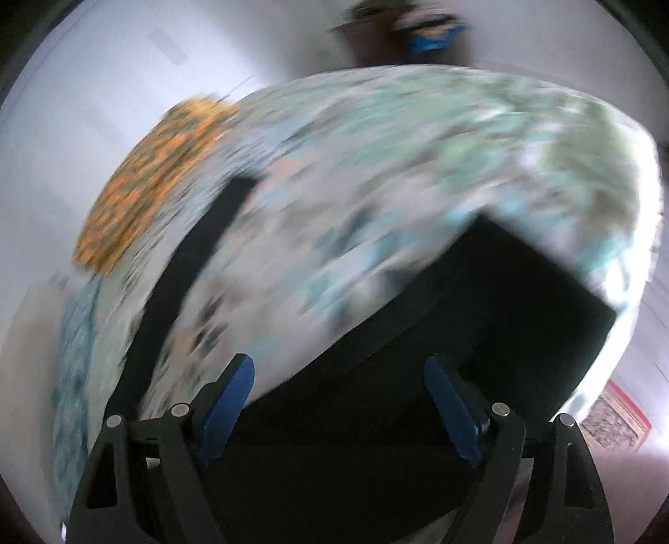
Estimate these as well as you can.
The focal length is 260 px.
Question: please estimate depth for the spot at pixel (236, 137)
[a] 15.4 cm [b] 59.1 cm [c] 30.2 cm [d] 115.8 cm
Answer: [b] 59.1 cm

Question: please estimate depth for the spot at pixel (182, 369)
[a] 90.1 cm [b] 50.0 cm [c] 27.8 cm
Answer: [c] 27.8 cm

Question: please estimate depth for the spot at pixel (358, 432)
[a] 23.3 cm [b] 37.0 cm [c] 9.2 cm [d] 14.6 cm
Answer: [d] 14.6 cm

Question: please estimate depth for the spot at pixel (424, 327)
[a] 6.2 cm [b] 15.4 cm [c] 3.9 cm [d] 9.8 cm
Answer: [b] 15.4 cm

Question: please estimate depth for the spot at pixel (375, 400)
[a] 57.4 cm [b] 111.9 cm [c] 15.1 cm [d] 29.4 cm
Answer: [c] 15.1 cm

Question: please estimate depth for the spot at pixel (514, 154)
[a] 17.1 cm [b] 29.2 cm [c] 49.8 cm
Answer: [a] 17.1 cm

